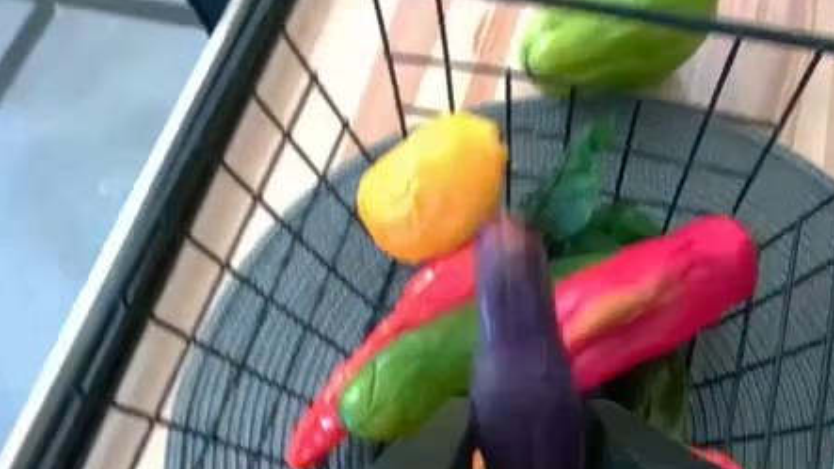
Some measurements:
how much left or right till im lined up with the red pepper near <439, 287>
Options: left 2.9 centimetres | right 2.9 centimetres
left 2.9 centimetres
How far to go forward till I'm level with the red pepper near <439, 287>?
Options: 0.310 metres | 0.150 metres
0.150 metres
